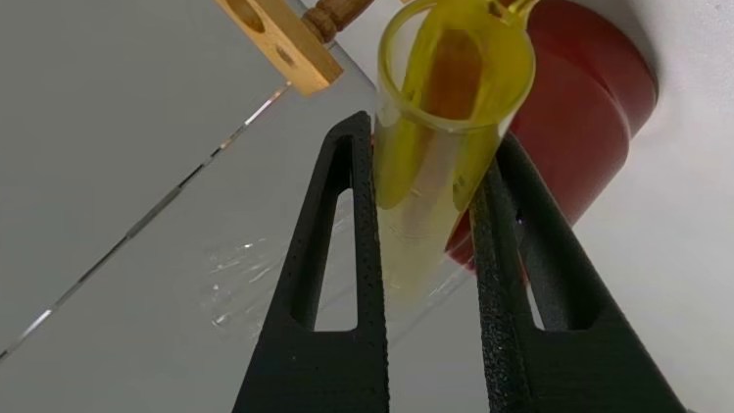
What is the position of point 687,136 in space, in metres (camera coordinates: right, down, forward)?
(0.125, -0.027, 0.244)

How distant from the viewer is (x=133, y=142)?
1.346 feet

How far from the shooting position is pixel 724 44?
19.5cm

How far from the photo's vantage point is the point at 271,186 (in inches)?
17.45

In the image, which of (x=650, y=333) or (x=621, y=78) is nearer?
(x=621, y=78)

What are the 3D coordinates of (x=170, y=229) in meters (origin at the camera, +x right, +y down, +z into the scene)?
(-0.131, 0.014, 0.424)

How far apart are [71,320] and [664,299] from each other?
368 millimetres

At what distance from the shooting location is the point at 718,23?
7.49 inches

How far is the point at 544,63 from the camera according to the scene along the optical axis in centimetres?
21.9

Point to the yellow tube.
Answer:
[448,103]

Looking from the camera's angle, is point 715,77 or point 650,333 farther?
point 650,333

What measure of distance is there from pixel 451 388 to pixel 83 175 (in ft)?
1.031

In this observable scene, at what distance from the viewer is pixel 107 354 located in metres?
0.420

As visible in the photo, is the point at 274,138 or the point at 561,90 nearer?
the point at 561,90

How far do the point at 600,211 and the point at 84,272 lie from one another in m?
0.319

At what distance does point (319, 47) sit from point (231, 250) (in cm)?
24.5

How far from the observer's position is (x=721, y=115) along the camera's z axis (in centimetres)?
22.1

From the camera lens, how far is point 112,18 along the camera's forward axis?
1.304 feet
